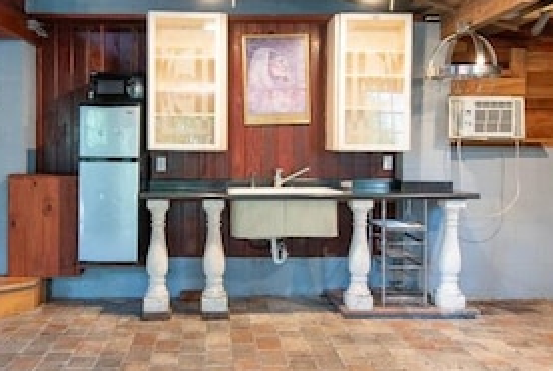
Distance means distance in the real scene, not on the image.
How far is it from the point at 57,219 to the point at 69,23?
1718 millimetres

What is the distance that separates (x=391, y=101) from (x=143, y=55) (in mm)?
2164

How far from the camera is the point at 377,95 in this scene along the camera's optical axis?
4658 mm

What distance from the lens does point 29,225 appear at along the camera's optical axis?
4.35 m

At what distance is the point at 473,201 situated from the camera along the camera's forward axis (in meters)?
5.12

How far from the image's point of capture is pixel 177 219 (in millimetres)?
4832

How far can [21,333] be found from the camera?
376cm

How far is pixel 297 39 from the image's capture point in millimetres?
4801

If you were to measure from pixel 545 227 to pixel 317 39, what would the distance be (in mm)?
2596

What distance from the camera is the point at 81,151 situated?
4.30 meters

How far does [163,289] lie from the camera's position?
168 inches

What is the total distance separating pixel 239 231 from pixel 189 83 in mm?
1287

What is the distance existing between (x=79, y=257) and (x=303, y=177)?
6.51 ft

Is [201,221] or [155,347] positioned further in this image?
[201,221]

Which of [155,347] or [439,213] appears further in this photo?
[439,213]

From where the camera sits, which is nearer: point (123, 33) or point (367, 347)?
point (367, 347)

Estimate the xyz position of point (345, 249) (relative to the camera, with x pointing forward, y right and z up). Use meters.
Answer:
(5.05, 0.58, -0.55)

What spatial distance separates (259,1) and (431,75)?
5.27 ft

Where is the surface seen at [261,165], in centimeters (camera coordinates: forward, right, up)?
(489, -15, 19)

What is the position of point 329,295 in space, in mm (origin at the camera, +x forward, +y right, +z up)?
(4837, 423, -916)

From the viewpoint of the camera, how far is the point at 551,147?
5.13 meters
